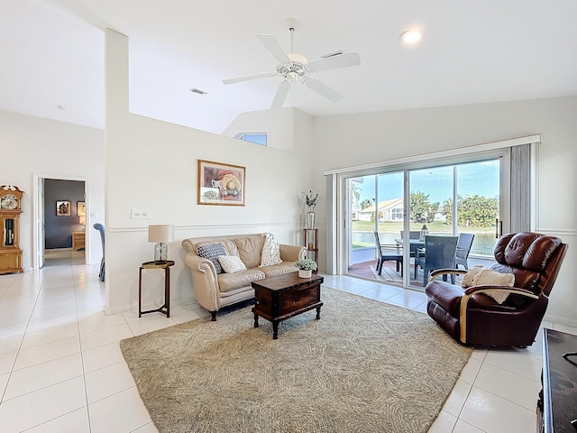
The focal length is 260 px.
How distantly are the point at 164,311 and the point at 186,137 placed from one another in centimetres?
252

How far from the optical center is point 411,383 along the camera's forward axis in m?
1.97

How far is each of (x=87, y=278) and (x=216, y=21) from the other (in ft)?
16.8

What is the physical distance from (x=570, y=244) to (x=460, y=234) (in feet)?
4.00

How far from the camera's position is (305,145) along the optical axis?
5.78 meters

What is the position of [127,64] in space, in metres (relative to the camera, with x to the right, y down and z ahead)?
(-2.11, -1.99, 3.38)

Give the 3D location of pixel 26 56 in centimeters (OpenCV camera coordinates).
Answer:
(-374, -229, 369)

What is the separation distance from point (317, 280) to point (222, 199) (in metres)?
2.26

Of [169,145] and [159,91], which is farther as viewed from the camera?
[159,91]

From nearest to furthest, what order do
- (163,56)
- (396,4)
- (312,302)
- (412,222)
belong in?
(396,4)
(312,302)
(163,56)
(412,222)

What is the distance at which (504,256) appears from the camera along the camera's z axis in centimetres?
298

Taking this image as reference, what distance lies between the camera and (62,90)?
4691 millimetres

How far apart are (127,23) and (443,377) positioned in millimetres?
4869

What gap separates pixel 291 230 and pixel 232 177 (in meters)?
1.78

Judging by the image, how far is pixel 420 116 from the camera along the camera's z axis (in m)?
4.28

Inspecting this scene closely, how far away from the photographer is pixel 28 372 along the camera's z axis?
6.80ft

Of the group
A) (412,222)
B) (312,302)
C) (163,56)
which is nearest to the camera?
(312,302)

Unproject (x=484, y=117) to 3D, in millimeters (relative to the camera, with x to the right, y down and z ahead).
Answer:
(2767, -1393, 3645)

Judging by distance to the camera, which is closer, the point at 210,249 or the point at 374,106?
the point at 210,249

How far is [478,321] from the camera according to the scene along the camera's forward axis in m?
2.48

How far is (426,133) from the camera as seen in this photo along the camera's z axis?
421 centimetres

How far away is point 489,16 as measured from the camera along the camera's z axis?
2201 millimetres

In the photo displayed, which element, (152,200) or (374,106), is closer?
(152,200)
